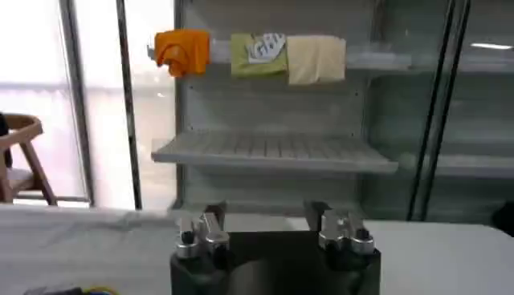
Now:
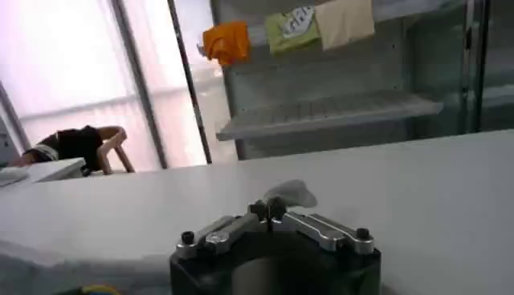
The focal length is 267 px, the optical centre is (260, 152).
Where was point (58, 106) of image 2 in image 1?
out of view
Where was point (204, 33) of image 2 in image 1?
[157, 34]
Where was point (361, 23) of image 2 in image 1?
[332, 66]
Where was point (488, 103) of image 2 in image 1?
[441, 171]
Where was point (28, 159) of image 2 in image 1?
out of view
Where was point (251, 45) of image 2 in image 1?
[211, 61]
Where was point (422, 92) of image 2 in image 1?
[378, 146]
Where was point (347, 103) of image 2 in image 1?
[304, 144]
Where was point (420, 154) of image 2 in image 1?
[392, 246]
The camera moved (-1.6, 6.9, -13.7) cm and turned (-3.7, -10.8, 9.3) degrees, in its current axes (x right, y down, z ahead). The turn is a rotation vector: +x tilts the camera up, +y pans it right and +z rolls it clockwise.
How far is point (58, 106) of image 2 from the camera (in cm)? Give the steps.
Match in image 1: out of view, so can't triangulate
Depth by eye ≈ 205.0 cm
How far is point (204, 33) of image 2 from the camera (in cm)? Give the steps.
Match in image 1: (157, 34)
Lens distortion: small
Without the rotation = (157, 34) rotated by (3.7, 10.8, -9.3) degrees = (191, 34)
Disparity in x = 191 − 204 = -13 px
Pixels from centre = 191 − 260 = -69 px
Depth = (focal length × move right − pixels from centre × move ahead) ÷ disparity = (267 × (-1.6) − (-69) × (-13.7)) ÷ (-13) = (-427.2 − 945.3) ÷ (-13) = -1372.5 ÷ (-13) = 105.6 cm
